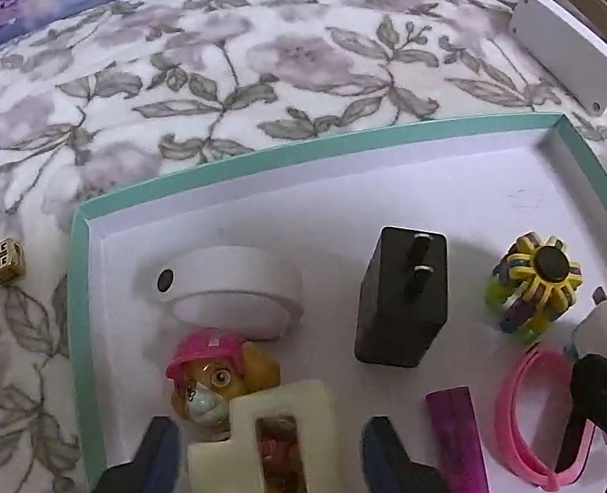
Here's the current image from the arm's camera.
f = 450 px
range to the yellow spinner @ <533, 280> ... 6.7 in.
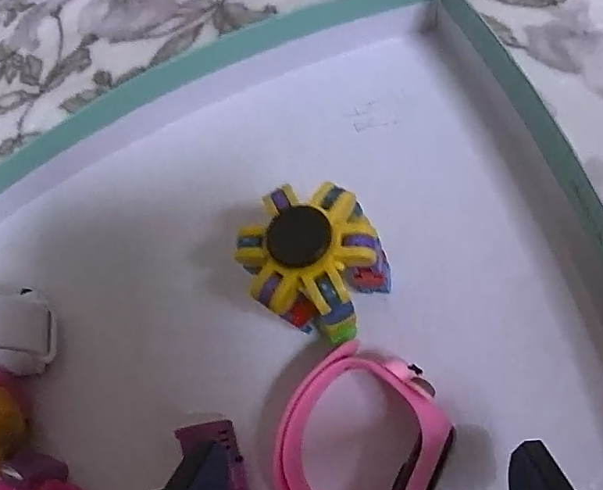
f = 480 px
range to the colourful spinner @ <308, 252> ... 4.8 in.
